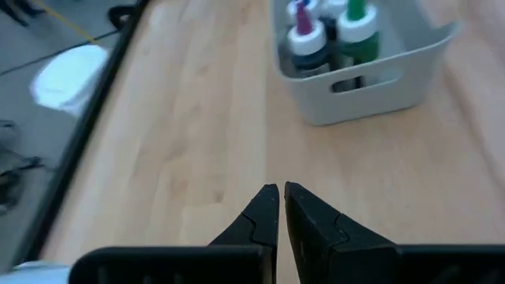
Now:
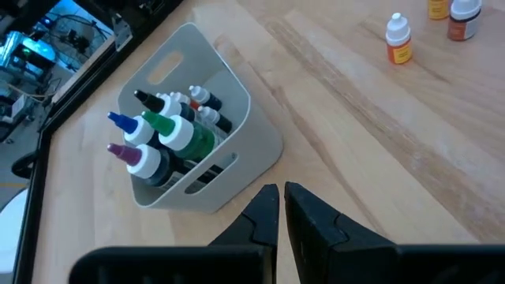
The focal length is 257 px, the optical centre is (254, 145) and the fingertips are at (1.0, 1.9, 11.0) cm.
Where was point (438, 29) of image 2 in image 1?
out of view
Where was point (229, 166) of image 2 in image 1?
[377, 84]
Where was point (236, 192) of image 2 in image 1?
[354, 116]
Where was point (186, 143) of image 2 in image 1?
[362, 38]
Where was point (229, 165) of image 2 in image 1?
[378, 83]
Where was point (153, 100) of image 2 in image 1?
out of view
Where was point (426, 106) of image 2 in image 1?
out of view
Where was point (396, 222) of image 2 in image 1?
out of view
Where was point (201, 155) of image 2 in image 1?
[363, 58]
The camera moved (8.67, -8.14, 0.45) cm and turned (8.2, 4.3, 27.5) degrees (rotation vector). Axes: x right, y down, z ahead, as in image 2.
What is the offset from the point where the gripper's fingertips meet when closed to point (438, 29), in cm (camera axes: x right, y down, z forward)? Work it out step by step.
Match in image 1: out of view, so can't triangulate
Estimated depth ≈ 23.5 cm
Right of the camera ≈ 17.1 cm
Down from the camera ≈ -10.7 cm
Offset = (right, down, depth) − fingertips = (17.1, -10.7, 23.5) − (1.0, 1.9, 11.0) = (16.1, -12.6, 12.5) cm
Is that point where the fingertips would close? no
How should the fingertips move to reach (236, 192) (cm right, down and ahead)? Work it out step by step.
Match in image 1: (354, 116)
Lens distortion: small
With the camera's turn undone = (354, 116) rotated by (-8.2, -4.3, -27.5) degrees = (317, 115)
Parallax in x = 317 − 236 = 81 px
Pixels from centre = 317 − 254 = 63 px
Depth = (focal length × move right − pixels from centre × move ahead) ÷ parallax = (257 × 8.67 − 63 × 0.45) ÷ 81 = (2228.19 − 28.35) ÷ 81 = 2199.84 ÷ 81 = 27.2 cm
Right of the camera = (x − centre x) × depth ÷ focal length = (236 − 254) × 27.2 ÷ 257 = -1.9 cm
Down from the camera = (y − centre y) × depth ÷ focal length = (192 − 145) × 27.2 ÷ 257 = 5.0 cm
Offset = (right, down, depth) − fingertips = (-1.9, 5.0, 27.2) − (1.0, 1.9, 11.0) = (-2.9, 3.1, 16.2) cm
Is that point where the fingertips would close? no
